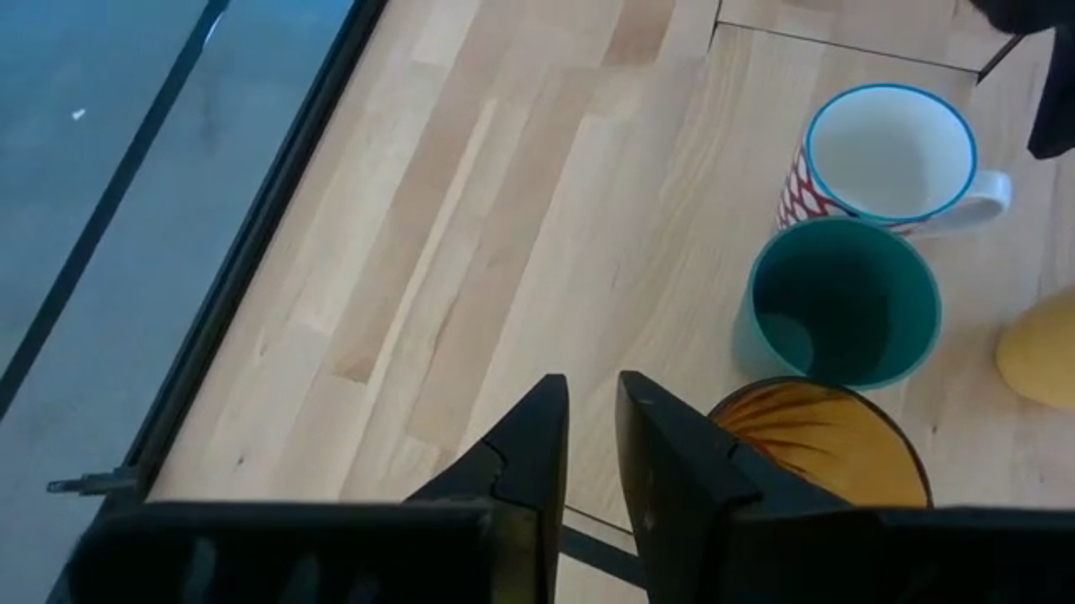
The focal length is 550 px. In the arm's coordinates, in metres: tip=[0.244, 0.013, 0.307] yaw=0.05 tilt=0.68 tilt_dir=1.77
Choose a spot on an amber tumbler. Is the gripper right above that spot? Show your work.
Amber tumbler: pixel (812, 425)
Where the gripper would land: (608, 467)
Gap right in the image ≈ 0.095 m
Gap up in the image ≈ 0.011 m
Image right, in the arm's axes = (cos(yaw), sin(yaw)) = (cos(0.05), sin(0.05)) = (0.999, 0.050)
Image up, in the arm's axes = (-sin(yaw), cos(yaw)) = (-0.050, 0.999)
Move = gap right · image right + gap up · image up = 0.095 · (0.999, 0.050) + 0.011 · (-0.050, 0.999) = (0.094, 0.016) m
New position = tip + move = (0.244, 0.013) + (0.094, 0.016) = (0.338, 0.029) m
Length of the move = √(0.094² + 0.016²) = 0.095 m
Lined up (within 0.02 m)? 0.095 ≥ 0.02, so no
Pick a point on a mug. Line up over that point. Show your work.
Mug: pixel (886, 170)
Where the gripper would land: (608, 467)
Gap right in the image ≈ 0.165 m
Gap up in the image ≈ 0.155 m
Image right, in the arm's axes = (cos(yaw), sin(yaw)) = (cos(0.05), sin(0.05)) = (0.999, 0.050)
Image up, in the arm's axes = (-sin(yaw), cos(yaw)) = (-0.050, 0.999)
Move = gap right · image right + gap up · image up = 0.165 · (0.999, 0.050) + 0.155 · (-0.050, 0.999) = (0.157, 0.163) m
New position = tip + move = (0.244, 0.013) + (0.157, 0.163) = (0.401, 0.176) m
Length of the move = √(0.157² + 0.163²) = 0.226 m
Lined up already (within 0.02 m)? 0.226 ≥ 0.02, so no
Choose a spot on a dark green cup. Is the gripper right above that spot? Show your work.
Dark green cup: pixel (837, 321)
Where the gripper would land: (608, 467)
Gap right in the image ≈ 0.149 m
Gap up in the image ≈ 0.085 m
Image right, in the arm's axes = (cos(yaw), sin(yaw)) = (cos(0.05), sin(0.05)) = (0.999, 0.050)
Image up, in the arm's axes = (-sin(yaw), cos(yaw)) = (-0.050, 0.999)
Move = gap right · image right + gap up · image up = 0.149 · (0.999, 0.050) + 0.085 · (-0.050, 0.999) = (0.145, 0.092) m
New position = tip + move = (0.244, 0.013) + (0.145, 0.092) = (0.389, 0.105) m
Length of the move = √(0.145² + 0.092²) = 0.172 m
Lined up (within 0.02 m)? 0.172 ≥ 0.02, so no
